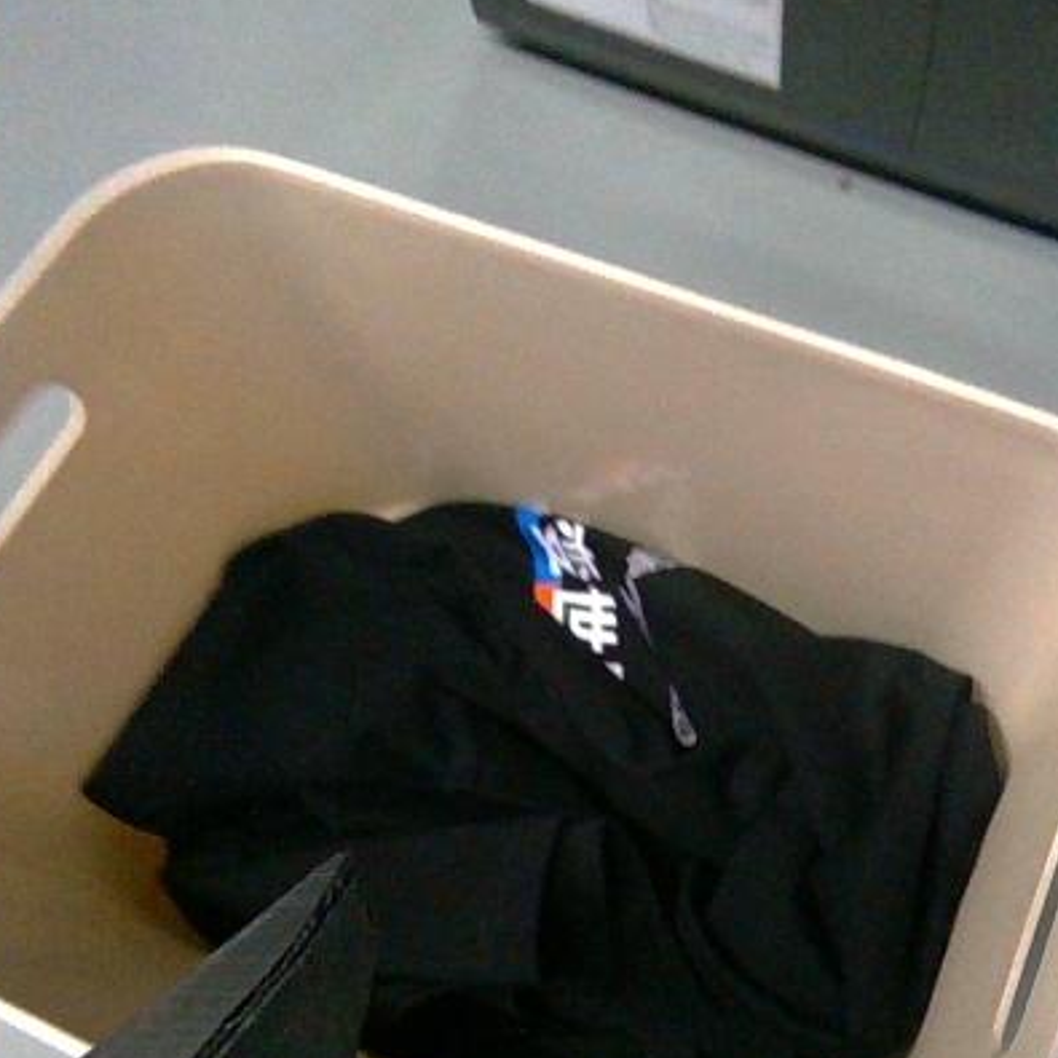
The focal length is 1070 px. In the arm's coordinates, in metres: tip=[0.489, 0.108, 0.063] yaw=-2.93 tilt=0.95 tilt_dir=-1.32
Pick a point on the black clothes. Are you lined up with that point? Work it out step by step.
Black clothes: pixel (561, 863)
Where the gripper would land if it went straight down: (748, 1055)
Error right in the picture ≈ -0.069 m
Error up in the picture ≈ 0.064 m
Picture right, in the arm's axes = (cos(yaw), sin(yaw)) = (cos(-2.93), sin(-2.93)) = (-0.978, -0.210)
Picture up, in the arm's axes = (-sin(yaw), cos(yaw)) = (0.210, -0.978)
Move = error right × picture right + error up × picture up = -0.069 × (-0.978, -0.210) + 0.064 × (0.210, -0.978) = (0.081, -0.048) m
Goal = tip + move = (0.489, 0.108) + (0.081, -0.048) = (0.570, 0.060) m
Length of the move = √(0.081² + (-0.048)²) = 0.094 m
Lined up (within 0.02 m)? 0.094 ≥ 0.02, so no
